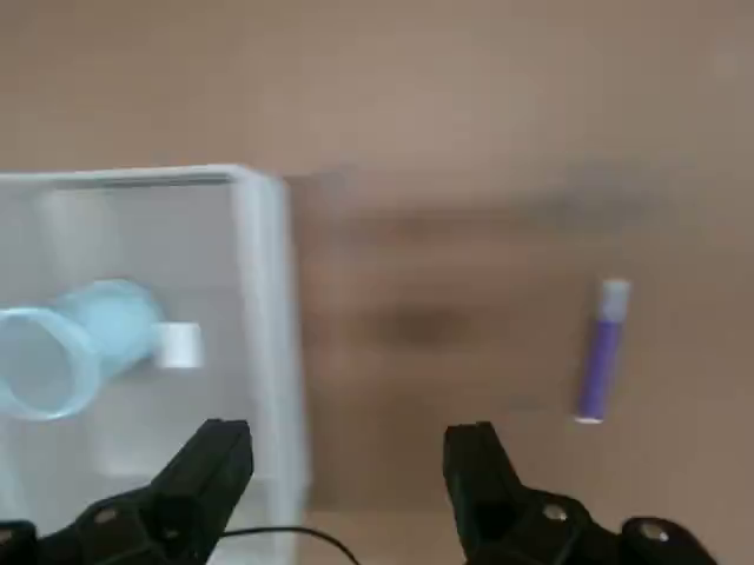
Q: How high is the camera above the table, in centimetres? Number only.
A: 38.3
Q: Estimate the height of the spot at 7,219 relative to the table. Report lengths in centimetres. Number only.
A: 4.1
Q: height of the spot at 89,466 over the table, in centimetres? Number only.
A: 2.0
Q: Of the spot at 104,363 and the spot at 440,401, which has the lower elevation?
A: spot at 440,401
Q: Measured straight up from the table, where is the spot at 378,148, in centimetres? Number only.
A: 0.0
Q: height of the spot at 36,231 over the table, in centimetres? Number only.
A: 1.7
